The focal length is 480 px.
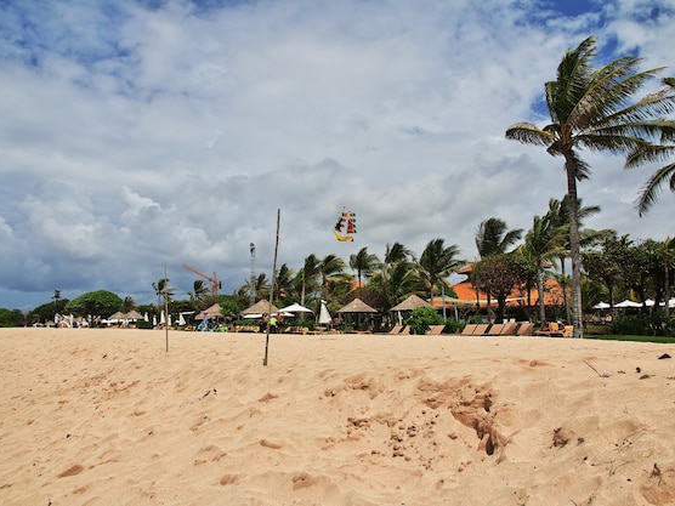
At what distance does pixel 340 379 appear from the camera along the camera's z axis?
6449 mm

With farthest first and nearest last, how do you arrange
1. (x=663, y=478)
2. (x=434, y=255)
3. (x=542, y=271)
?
1. (x=434, y=255)
2. (x=542, y=271)
3. (x=663, y=478)

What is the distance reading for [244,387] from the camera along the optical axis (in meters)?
7.23

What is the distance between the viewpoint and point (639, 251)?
77.5 ft

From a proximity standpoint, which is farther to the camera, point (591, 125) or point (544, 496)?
point (591, 125)

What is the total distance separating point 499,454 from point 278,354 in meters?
6.40

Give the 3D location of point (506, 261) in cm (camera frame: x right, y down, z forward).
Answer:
(904, 46, 2544)

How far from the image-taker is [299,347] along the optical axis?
438 inches

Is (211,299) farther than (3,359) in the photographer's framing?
Yes

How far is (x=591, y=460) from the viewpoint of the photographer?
3.12m

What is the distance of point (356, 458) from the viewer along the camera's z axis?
4402mm

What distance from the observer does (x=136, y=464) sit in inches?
213

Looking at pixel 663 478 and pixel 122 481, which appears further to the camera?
pixel 122 481

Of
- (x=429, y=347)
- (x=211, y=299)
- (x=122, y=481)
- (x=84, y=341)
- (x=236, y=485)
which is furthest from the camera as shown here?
(x=211, y=299)

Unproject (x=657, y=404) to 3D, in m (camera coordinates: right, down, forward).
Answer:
(2.35, 1.12, 3.51)

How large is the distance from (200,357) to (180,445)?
189 inches

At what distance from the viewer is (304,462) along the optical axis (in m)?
4.42

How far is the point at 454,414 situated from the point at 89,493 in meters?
3.76

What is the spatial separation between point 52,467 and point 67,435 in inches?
55.9

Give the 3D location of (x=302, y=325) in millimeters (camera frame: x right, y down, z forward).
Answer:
(-1922, 4065, 26509)

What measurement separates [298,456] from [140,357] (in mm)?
8779

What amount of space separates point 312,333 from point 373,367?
17.6 metres

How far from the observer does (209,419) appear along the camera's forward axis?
6.24 metres
